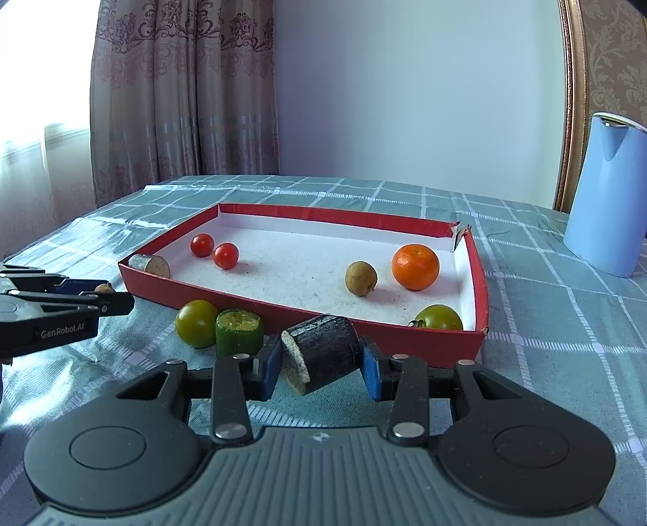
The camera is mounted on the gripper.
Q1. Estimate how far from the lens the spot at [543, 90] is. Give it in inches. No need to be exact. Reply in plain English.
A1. The depth is 27 in.

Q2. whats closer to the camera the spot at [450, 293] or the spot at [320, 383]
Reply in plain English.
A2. Looks like the spot at [320, 383].

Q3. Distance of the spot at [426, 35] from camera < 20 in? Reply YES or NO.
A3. NO

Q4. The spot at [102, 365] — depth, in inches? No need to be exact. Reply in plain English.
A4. 7 in from the camera.

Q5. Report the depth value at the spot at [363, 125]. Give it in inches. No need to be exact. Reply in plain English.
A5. I'd estimate 45 in.

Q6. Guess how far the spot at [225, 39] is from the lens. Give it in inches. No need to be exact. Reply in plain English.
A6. It's 39 in away.

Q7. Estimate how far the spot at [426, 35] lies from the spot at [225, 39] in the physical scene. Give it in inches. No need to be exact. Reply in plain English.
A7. Close to 33 in.

